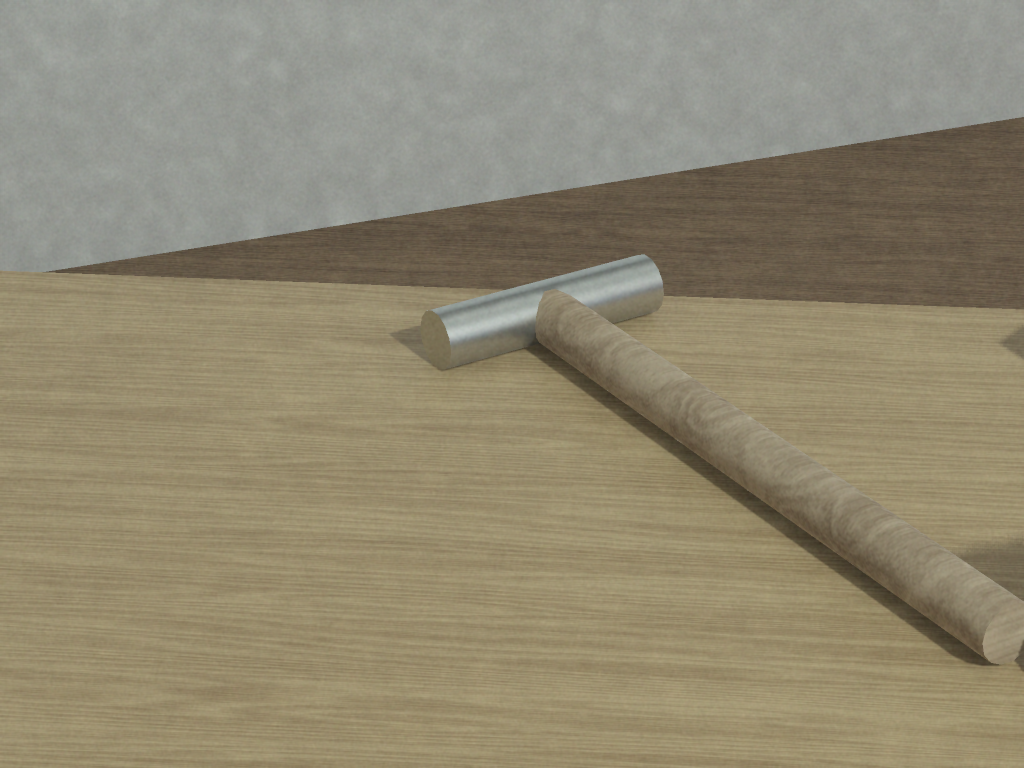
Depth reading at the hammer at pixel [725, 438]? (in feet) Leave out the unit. 4.0
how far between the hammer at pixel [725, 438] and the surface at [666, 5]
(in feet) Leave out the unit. 8.4
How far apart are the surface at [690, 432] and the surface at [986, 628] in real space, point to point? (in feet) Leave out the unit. 0.6
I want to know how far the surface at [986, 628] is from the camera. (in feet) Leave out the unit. 3.5
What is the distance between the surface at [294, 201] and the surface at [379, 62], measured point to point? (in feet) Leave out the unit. 0.6
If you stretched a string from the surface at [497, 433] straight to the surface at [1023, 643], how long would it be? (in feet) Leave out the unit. 0.9
